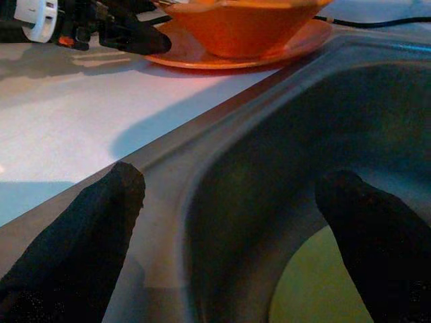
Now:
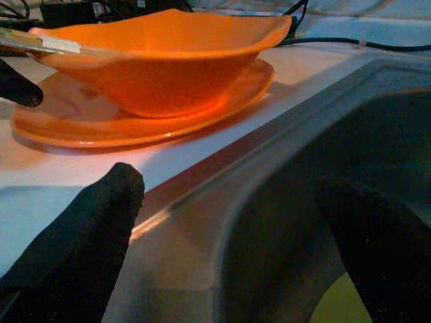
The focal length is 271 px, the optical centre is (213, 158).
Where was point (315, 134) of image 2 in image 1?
[278, 106]
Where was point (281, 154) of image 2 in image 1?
[245, 123]
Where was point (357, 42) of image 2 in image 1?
[325, 19]
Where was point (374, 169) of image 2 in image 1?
[339, 140]
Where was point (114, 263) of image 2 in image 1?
on the gripper
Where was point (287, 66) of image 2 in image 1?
hidden
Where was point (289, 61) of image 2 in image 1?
hidden
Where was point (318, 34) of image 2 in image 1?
hidden
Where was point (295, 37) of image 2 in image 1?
hidden
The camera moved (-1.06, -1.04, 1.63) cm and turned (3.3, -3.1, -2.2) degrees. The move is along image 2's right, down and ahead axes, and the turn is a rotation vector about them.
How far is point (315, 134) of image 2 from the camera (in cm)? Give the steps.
In image 1: (278, 106)
Lens distortion: small
Without the rotation = (278, 106) rotated by (-3.3, 3.1, 2.2) degrees = (295, 124)
Parallax in x = 295 - 315 = -20 px
Pixels from centre = 295 - 213 = 82 px
Depth = (focal length * move right - pixels from centre * move ahead) / parallax = (271 * (-1.06) - 82 * 1.63) / (-20) = (-287.26 - 133.66) / (-20) = -420.92 / (-20) = 21.0 cm
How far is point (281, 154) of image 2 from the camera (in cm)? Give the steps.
In image 1: (245, 123)
Lens distortion: small
Without the rotation = (245, 123) rotated by (-3.3, 3.1, 2.2) degrees = (261, 140)
Parallax in x = 261 - 281 = -20 px
Pixels from centre = 261 - 213 = 48 px
Depth = (focal length * move right - pixels from centre * move ahead) / parallax = (271 * (-1.06) - 48 * 1.63) / (-20) = (-287.26 - 78.24) / (-20) = -365.5 / (-20) = 18.3 cm
